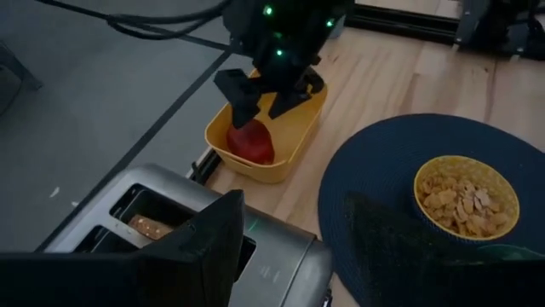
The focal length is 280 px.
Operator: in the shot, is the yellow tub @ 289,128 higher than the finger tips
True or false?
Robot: True.
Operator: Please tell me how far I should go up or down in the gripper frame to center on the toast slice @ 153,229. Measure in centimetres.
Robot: It's 7.5 centimetres down in the gripper's frame.
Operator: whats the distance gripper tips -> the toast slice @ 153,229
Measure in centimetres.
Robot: Roughly 15.7 centimetres.
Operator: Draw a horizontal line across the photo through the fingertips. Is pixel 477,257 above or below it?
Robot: Pixel 477,257 appears below the fingertips in the photo.
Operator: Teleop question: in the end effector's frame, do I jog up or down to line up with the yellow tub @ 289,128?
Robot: It's down in the gripper's frame.
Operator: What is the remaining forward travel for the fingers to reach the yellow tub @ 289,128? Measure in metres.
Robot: Roughly 0.402 metres ahead of the tips.
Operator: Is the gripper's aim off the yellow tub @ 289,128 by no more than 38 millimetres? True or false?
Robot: False.
